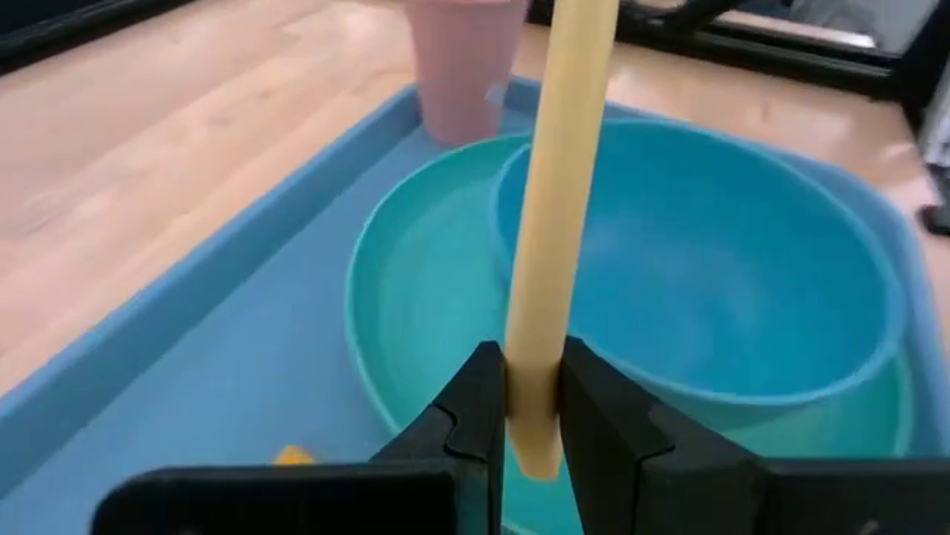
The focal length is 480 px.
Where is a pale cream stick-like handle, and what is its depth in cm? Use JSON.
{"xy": [552, 222], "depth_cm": 9.1}
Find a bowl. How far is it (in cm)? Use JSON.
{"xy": [736, 303], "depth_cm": 22.8}
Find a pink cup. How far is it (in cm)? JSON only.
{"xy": [466, 30], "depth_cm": 28.5}
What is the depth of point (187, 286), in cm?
23.2
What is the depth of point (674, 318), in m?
0.241
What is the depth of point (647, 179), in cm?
24.4
